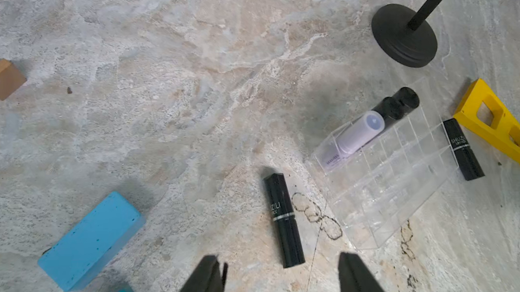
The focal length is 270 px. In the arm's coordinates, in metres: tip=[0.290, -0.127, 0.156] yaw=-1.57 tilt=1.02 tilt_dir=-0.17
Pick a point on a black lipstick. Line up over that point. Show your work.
Black lipstick: at (462, 148)
Spot straight below the gripper: (230, 275)
Error right in the image ≈ 0.281 m
Error up in the image ≈ 0.134 m
Image right, in the arm's axes = (cos(yaw), sin(yaw)) = (cos(-1.57), sin(-1.57)) = (0.001, -1.000)
Image up, in the arm's axes = (-sin(yaw), cos(yaw)) = (1.000, 0.001)
Move = error right * image right + error up * image up = 0.281 * (0.001, -1.000) + 0.134 * (1.000, 0.001) = (0.134, -0.281) m
New position = tip + move = (0.290, -0.127) + (0.134, -0.281) = (0.424, -0.408) m
Distance to move = sqrt(0.134^2 + (-0.281)^2) = 0.311 m
Lined up before the move (within 0.02 m)? 0.311 >= 0.02, so no
